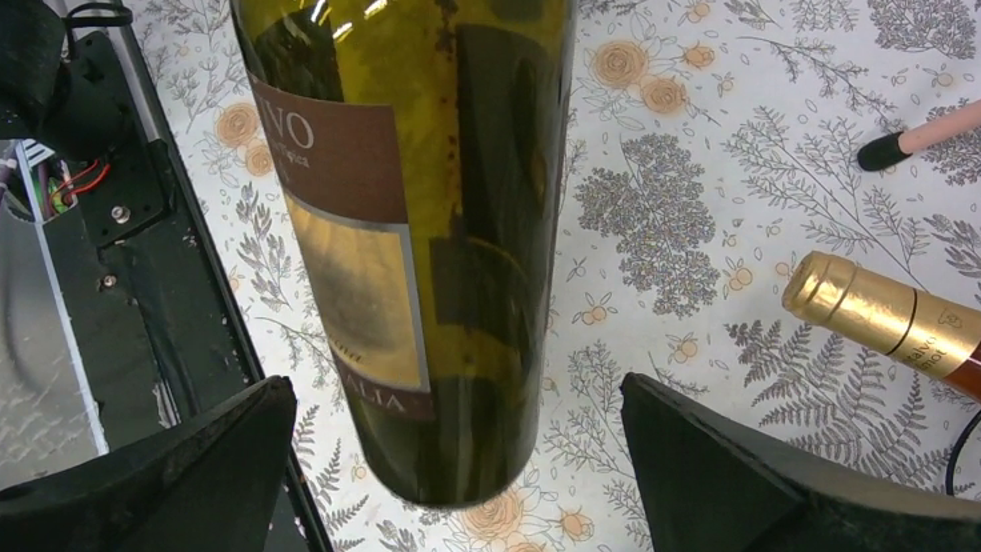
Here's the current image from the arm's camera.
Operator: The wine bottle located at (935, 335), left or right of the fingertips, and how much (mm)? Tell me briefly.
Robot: Maybe 179 mm right.
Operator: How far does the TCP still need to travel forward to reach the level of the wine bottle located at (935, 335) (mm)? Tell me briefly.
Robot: 50 mm or so.
